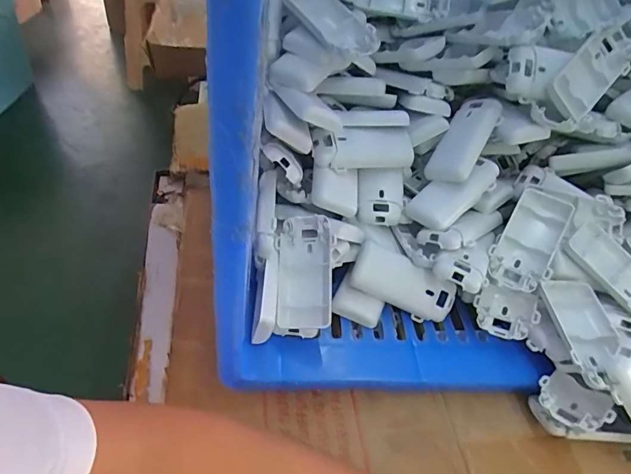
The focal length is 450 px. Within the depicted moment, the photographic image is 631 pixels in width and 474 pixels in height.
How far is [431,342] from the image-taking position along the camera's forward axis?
0.397m

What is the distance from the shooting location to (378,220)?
41.5cm

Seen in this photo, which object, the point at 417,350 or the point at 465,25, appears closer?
the point at 417,350

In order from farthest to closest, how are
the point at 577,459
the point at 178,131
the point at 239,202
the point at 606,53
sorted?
1. the point at 178,131
2. the point at 606,53
3. the point at 577,459
4. the point at 239,202

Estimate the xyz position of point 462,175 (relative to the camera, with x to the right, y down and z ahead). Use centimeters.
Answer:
(13.1, -5.5, 40.1)

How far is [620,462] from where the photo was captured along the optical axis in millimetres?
364

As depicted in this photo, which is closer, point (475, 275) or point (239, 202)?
point (239, 202)

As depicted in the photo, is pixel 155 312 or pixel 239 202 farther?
pixel 155 312

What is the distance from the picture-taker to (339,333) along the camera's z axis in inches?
15.54

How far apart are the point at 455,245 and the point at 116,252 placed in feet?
5.119

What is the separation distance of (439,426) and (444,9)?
390 millimetres

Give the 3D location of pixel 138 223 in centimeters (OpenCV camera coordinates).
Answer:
(-63.6, -4.8, 160.8)

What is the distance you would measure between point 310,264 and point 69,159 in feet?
5.167

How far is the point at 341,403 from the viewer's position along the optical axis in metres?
0.378

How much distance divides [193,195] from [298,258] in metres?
0.203

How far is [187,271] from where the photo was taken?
45.9cm

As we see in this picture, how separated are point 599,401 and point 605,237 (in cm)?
14.1

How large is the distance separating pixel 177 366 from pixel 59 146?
155.3cm

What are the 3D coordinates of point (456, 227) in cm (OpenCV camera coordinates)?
(12.6, -0.9, 40.0)

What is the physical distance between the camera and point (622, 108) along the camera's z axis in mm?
431

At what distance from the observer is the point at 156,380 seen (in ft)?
1.272

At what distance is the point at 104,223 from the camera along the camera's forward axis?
164.3 centimetres

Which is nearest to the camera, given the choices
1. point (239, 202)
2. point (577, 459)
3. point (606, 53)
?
point (239, 202)
